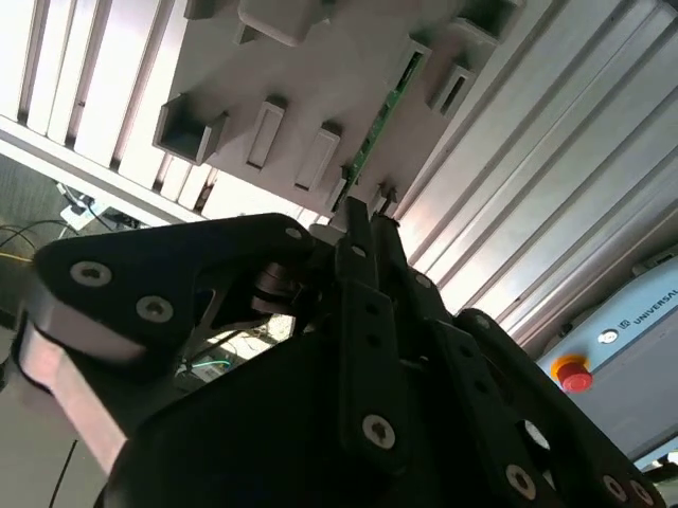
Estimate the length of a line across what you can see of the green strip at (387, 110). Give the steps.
Real span ≈ 13.6 cm
Opposite edges: (332, 210), (419, 53)
Span in pixels = √((419 - 332)² + (210 - 53)²) = 179 px
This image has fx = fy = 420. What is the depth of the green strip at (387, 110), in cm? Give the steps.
Depth = focal length × real span / span in pixels = 420 × 13.6 / 179 = 31.9 cm
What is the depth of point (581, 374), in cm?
39.2
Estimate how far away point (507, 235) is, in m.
0.385
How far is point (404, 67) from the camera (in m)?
0.289
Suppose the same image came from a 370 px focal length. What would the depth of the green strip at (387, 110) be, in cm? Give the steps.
Depth = focal length × real span / span in pixels = 370 × 13.6 / 179 = 28.1 cm
